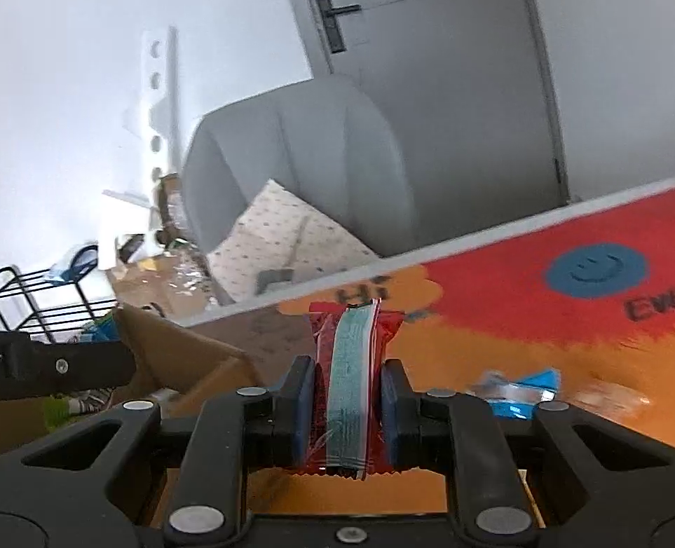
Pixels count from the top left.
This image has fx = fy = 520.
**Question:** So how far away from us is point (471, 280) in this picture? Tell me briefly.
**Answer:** From the lens, point (471, 280) is about 47.9cm away.

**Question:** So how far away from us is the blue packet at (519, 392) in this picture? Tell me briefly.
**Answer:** From the lens, the blue packet at (519, 392) is about 29.2cm away.

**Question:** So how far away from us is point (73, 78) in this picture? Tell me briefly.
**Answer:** From the lens, point (73, 78) is about 178.3cm away.

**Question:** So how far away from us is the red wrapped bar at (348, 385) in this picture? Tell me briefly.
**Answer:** From the lens, the red wrapped bar at (348, 385) is about 12.4cm away.

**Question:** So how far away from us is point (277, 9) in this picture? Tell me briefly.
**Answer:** From the lens, point (277, 9) is about 172.0cm away.

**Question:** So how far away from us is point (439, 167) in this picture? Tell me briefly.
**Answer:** From the lens, point (439, 167) is about 198.6cm away.

